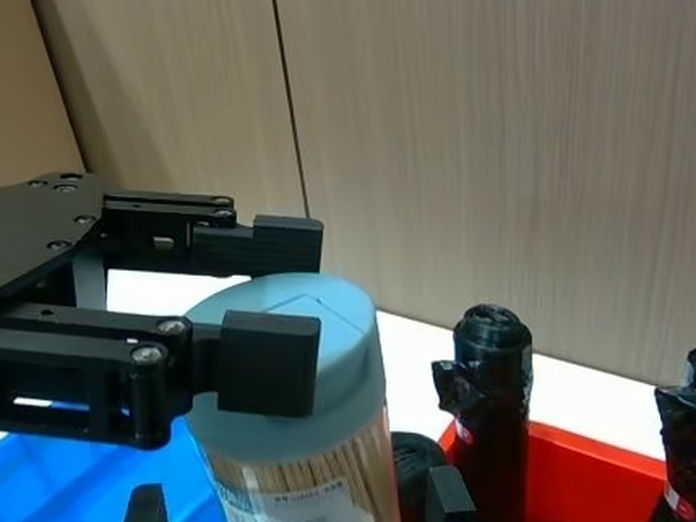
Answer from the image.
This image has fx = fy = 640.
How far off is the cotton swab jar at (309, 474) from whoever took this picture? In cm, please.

13.6 centimeters

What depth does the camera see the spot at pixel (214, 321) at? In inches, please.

5.8 inches

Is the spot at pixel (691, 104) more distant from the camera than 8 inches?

yes

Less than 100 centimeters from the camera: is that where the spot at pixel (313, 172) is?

yes

